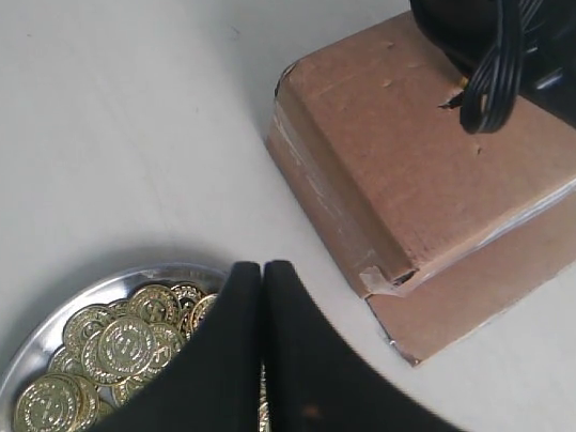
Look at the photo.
- Planning a pinch grasp on the gold coin at column 154, row 303: how wide is it? Answer in m. Reply in plain English.
- It's about 0.031 m across.
- Compare the depth of the gold coin at column 154, row 303 and the brown cardboard box at column 403, row 194; which is closer to the camera? Reply in plain English.
- The brown cardboard box is closest.
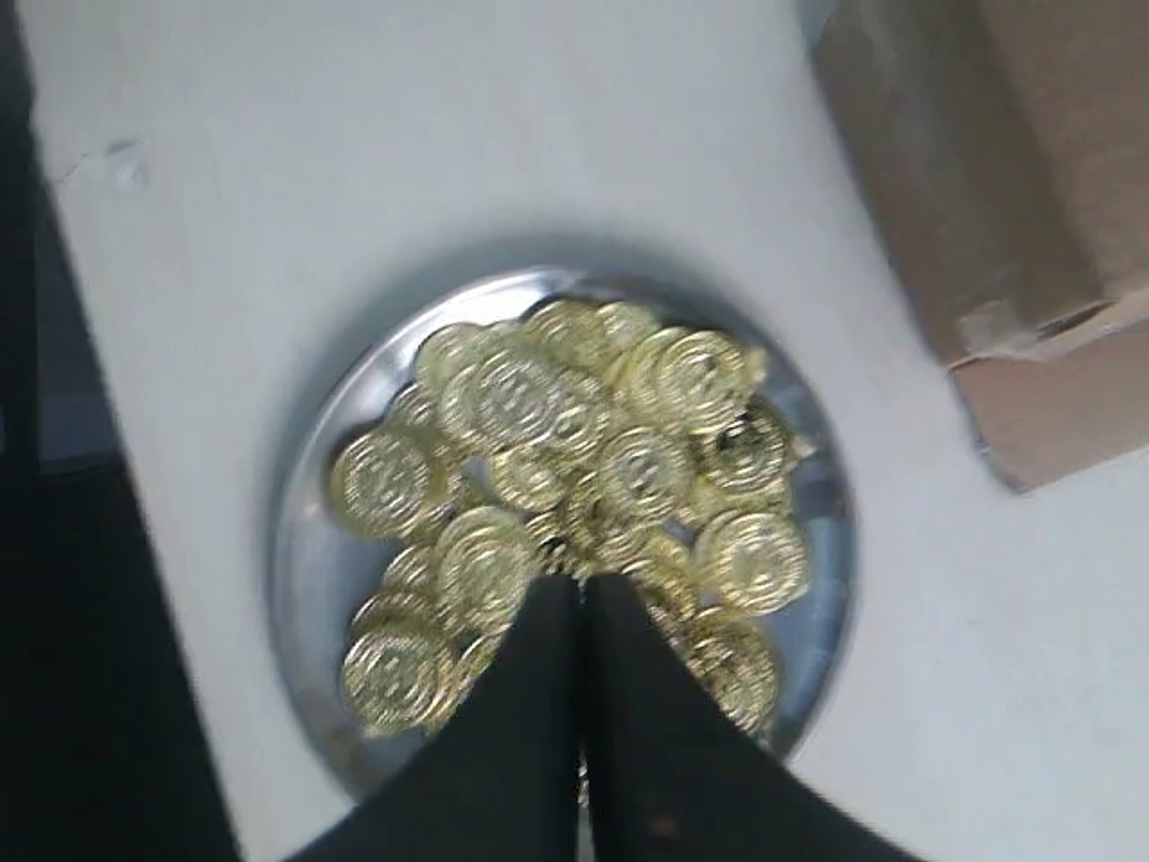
- Compare the depth of the brown cardboard box and the round silver plate; which is closer to the camera? Reply in plain English.
- The brown cardboard box is closest.
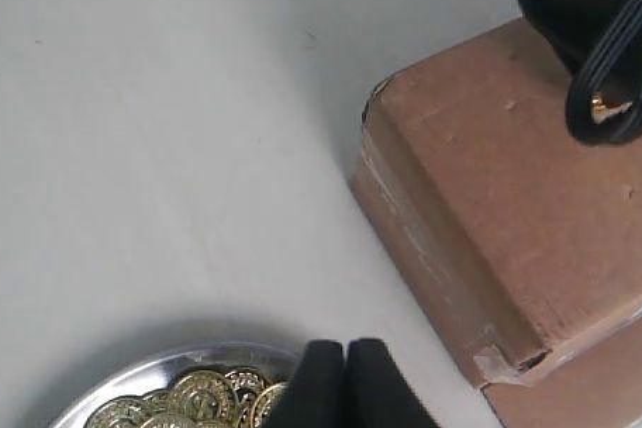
- Compare the depth of the gold coin at column 203, row 396 and the brown cardboard box at column 534, row 241; which is closer to the camera? Reply in plain English.
- The brown cardboard box is closest.
